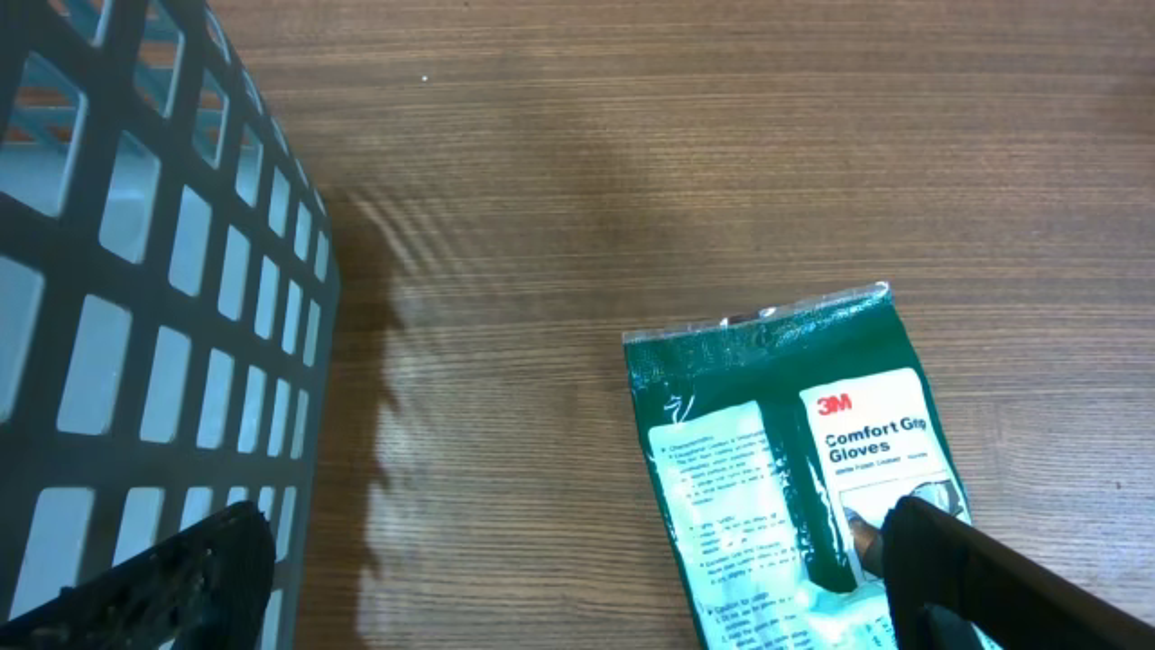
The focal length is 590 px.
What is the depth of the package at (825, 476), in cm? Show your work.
True span ≈ 12.9 cm
Edges: (661, 510), (948, 452)
Apparent span = sqrt((948 - 661)^2 + (510 - 452)^2) = 293 px
Depth = focal length * true span / apparent span = 590 * 12.9 / 293 = 26.0 cm
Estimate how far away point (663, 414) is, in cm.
26.5
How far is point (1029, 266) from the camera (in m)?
0.296
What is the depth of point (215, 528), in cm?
7.9
